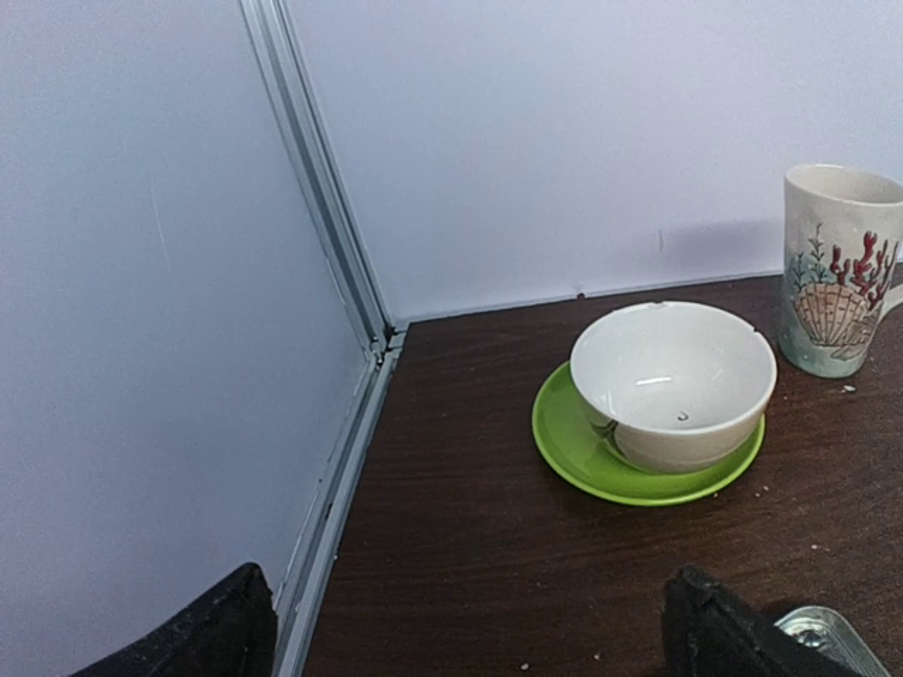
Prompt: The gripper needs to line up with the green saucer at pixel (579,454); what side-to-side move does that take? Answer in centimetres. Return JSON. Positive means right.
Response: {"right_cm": 6.8}

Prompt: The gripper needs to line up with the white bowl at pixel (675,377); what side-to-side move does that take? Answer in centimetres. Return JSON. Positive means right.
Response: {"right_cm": 13.5}

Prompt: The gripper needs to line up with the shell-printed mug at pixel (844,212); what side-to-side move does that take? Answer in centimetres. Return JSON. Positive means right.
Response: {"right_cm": 22.4}

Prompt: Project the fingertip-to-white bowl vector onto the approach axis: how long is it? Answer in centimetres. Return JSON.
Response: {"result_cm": 19.6}

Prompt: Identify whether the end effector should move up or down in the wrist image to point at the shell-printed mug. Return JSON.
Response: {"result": "up"}

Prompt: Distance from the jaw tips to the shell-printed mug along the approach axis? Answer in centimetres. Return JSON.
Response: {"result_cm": 16.6}

